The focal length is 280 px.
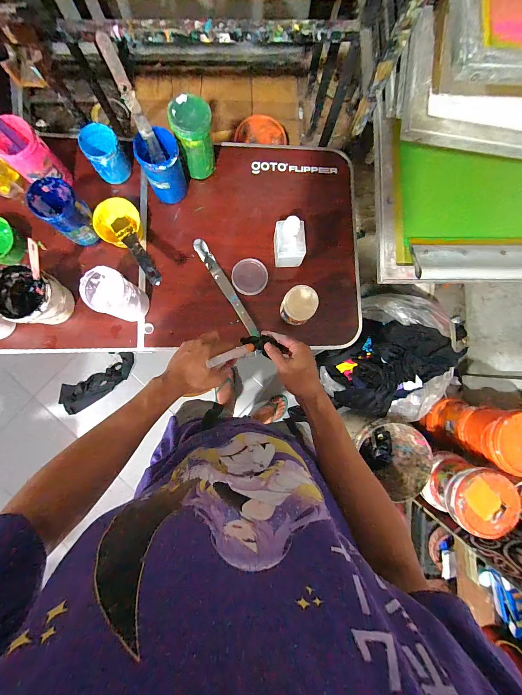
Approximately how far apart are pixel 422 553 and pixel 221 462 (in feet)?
4.75

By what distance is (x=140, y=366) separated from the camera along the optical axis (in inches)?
57.21

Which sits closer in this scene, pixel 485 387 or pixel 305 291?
pixel 305 291

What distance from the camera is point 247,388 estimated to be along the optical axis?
1439 mm

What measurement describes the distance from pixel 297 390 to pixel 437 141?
545mm

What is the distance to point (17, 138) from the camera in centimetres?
61.6

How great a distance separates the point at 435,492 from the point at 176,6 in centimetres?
171.6

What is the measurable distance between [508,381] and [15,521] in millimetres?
1585

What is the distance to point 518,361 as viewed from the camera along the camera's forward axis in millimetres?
1219

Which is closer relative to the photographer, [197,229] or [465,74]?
[465,74]

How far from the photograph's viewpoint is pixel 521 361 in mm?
1204

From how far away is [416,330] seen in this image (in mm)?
1122

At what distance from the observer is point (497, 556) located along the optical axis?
2.980 ft

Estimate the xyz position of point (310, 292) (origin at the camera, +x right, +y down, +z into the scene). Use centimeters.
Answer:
(11.9, -13.4, 67.6)

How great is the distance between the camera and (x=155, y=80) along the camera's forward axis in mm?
1291

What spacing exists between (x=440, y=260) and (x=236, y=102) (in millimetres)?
1249

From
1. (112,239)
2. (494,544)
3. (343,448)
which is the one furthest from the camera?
(494,544)

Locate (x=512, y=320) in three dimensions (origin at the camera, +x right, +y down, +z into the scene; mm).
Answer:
(1112, -119, 1233)

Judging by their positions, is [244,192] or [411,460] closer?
[244,192]

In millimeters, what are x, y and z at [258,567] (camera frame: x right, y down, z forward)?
(-2, 160, 202)

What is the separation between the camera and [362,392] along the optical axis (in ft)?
4.04

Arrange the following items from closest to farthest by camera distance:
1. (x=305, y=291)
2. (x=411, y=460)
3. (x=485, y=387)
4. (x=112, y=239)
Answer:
(x=305, y=291) < (x=112, y=239) < (x=411, y=460) < (x=485, y=387)

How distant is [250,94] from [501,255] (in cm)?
128.5
